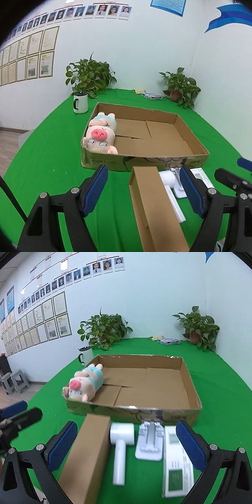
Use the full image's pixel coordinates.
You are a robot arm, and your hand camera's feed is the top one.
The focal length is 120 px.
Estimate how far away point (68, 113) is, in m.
0.568
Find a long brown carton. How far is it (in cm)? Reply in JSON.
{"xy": [154, 205], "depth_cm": 20.8}
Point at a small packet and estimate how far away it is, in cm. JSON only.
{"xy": [152, 96], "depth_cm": 108.0}
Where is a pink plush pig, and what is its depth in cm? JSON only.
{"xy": [101, 134], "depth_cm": 30.3}
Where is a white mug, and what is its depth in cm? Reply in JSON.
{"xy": [81, 103], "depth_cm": 54.9}
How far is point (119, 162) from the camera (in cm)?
30.7
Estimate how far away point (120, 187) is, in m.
0.294
